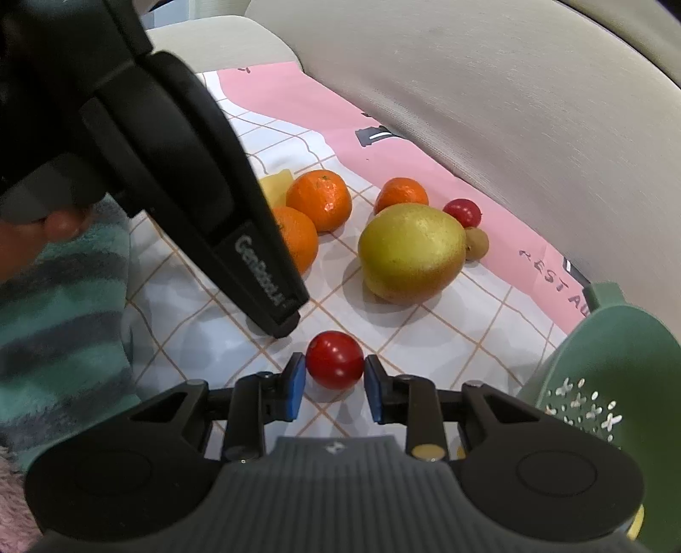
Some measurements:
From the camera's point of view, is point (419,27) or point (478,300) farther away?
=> Point (419,27).
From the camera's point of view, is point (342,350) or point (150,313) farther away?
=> Point (150,313).
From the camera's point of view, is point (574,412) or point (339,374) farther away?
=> Point (574,412).
